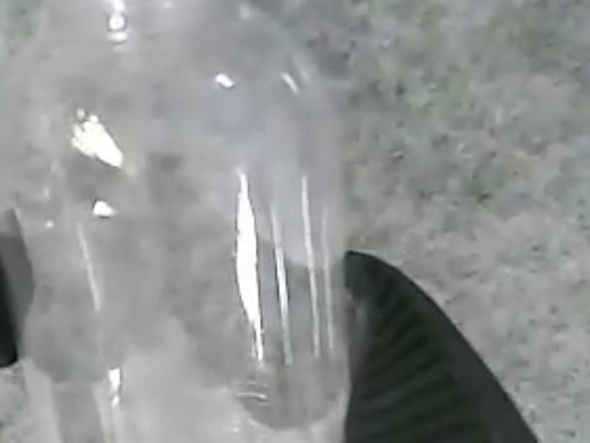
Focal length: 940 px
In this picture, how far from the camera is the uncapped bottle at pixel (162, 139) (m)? 0.122 metres
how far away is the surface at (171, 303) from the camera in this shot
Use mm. 132 millimetres
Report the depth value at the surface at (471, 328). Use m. 0.150 metres
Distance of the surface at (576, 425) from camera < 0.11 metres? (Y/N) N
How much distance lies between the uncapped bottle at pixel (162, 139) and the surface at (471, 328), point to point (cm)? 5.9 centimetres
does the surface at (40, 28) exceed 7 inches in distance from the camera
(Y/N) N
